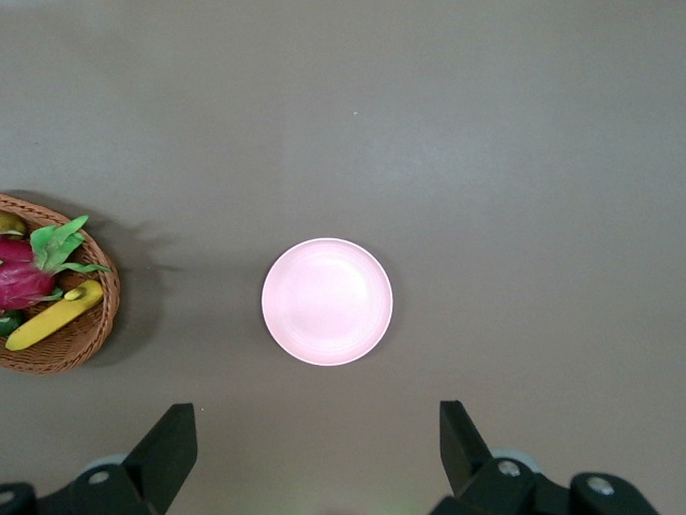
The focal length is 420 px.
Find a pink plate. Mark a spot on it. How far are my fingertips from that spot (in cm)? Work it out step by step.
Where the fingertips would meet: pixel (318, 410), depth ≈ 16.4 cm
Pink plate: pixel (328, 302), depth ≈ 64.1 cm
Forward = object depth - fingertip depth = 64.1 - 16.4 = 47.7 cm
Right of the fingertips ≈ -1.5 cm
Down from the fingertips ≈ 0.6 cm
Straight-line distance = √(forward² + right² + down²) = √(47.7² + (-1.5)² + 0.6²) = 47.7 cm
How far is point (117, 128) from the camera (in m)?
0.621
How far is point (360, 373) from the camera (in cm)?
66.4
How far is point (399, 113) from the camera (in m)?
0.613
